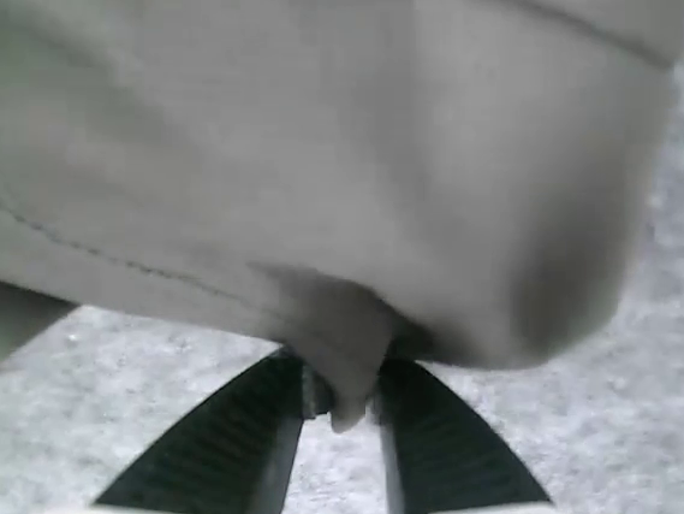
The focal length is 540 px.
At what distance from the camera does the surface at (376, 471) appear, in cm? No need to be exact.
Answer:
About 14 cm.
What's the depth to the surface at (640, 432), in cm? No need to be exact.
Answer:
It's 12 cm away.
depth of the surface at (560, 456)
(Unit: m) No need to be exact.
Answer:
I'd say 0.13 m.
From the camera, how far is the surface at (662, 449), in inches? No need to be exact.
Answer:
I'd say 5 in.
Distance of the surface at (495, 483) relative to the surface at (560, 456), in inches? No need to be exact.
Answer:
Looks like 2 in.
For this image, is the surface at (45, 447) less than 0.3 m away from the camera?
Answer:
Yes.
